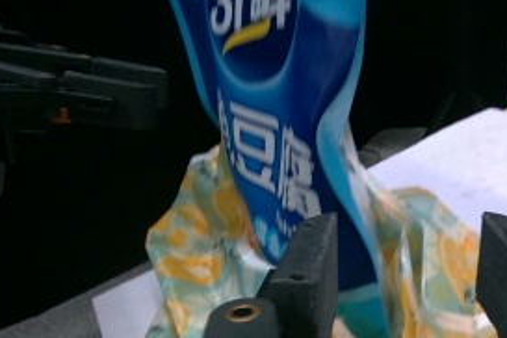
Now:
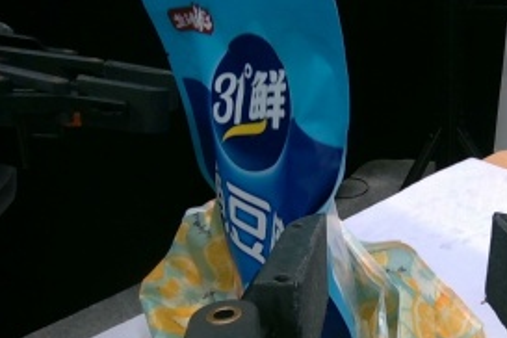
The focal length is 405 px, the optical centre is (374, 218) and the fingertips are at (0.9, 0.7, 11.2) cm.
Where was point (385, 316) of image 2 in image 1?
[408, 254]
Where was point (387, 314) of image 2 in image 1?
[410, 252]
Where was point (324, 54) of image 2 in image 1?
out of view
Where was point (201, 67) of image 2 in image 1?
out of view
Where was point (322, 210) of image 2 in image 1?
[335, 107]
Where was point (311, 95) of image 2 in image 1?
out of view
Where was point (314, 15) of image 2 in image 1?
out of view
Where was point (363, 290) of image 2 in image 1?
[382, 229]
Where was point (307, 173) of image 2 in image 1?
[318, 64]
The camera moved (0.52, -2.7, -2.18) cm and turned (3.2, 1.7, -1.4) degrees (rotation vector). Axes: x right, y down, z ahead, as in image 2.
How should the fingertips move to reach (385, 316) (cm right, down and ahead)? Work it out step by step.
Match in image 1: (408, 254)
Lens distortion: small
With the camera's turn undone = (408, 254) rotated by (-3.2, -1.7, 1.4) degrees = (395, 278)
Disparity in y = 278 - 316 = -38 px
Pixels from centre = 278 - 218 = 60 px
Depth = (focal length * move down - pixels from centre * move ahead) / disparity = (405 * (-2.7) - 60 * (-2.18)) / (-38) = (-1093.5 - (-130.8)) / (-38) = -962.7 / (-38) = 25.3 cm
Right of the camera = (x - centre x) * depth / focal length = (385 - 374) * 25.3 / 405 = 0.7 cm
Down from the camera = (y - centre y) * depth / focal length = (316 - 218) * 25.3 / 405 = 6.1 cm
Offset = (right, down, depth) - fingertips = (0.7, 6.1, 25.3) - (0.9, 0.7, 11.2) = (-0.2, 5.4, 14.1) cm
Between the fingers? no
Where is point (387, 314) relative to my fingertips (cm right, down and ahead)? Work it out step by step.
Match in image 1: (410, 252)
Lens distortion: small
With the camera's turn undone = (410, 252) rotated by (-3.2, -1.7, 1.4) degrees = (397, 276)
Disparity in y = 276 - 314 = -38 px
Pixels from centre = 276 - 218 = 58 px
Depth = (focal length * move down - pixels from centre * move ahead) / disparity = (405 * (-2.7) - 58 * (-2.18)) / (-38) = (-1093.5 - (-126.44)) / (-38) = -967.06 / (-38) = 25.4 cm
Right of the camera = (x - centre x) * depth / focal length = (387 - 374) * 25.4 / 405 = 0.8 cm
Down from the camera = (y - centre y) * depth / focal length = (314 - 218) * 25.4 / 405 = 6.0 cm
Offset = (right, down, depth) - fingertips = (0.8, 6.0, 25.4) - (0.9, 0.7, 11.2) = (-0.1, 5.3, 14.2) cm
Between the fingers? no
